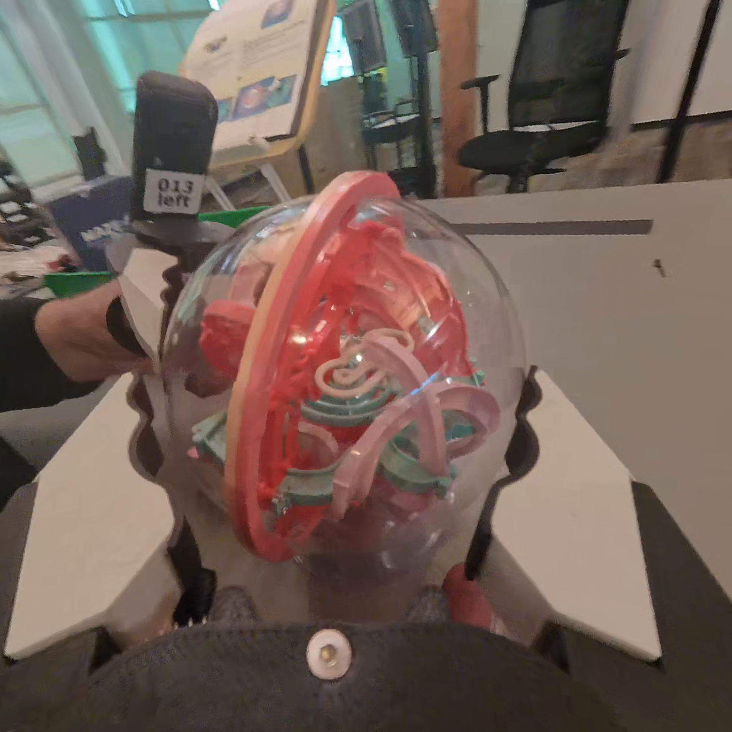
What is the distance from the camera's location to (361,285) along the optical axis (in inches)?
4.74

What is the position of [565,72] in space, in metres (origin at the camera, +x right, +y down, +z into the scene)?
(0.873, -1.307, 1.909)

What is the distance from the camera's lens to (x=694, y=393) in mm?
270

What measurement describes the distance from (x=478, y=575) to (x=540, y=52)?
2.525 metres

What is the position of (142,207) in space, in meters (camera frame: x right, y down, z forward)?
(-0.153, -0.104, 0.250)

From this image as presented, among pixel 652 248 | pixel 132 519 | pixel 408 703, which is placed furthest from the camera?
pixel 652 248

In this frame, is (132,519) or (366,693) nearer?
(366,693)

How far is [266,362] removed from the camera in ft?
0.327

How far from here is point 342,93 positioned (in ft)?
12.487

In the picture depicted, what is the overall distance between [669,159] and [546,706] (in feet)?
7.187

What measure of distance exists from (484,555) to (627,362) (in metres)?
0.292

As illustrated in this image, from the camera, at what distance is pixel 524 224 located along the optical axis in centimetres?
57.9

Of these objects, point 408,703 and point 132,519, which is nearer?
point 408,703

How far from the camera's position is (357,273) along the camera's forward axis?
12.1cm

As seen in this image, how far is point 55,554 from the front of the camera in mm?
58

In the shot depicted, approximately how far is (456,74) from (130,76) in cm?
441.7

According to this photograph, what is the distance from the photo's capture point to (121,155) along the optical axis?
4.697 m

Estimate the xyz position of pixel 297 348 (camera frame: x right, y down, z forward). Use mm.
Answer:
(-21, -4, 109)

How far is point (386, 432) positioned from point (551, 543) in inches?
2.05

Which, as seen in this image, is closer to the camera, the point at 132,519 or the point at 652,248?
the point at 132,519

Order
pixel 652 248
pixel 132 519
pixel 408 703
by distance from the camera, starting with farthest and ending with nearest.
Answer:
pixel 652 248 > pixel 132 519 > pixel 408 703

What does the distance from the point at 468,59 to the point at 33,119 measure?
16.018 ft

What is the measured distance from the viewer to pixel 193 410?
12.5cm
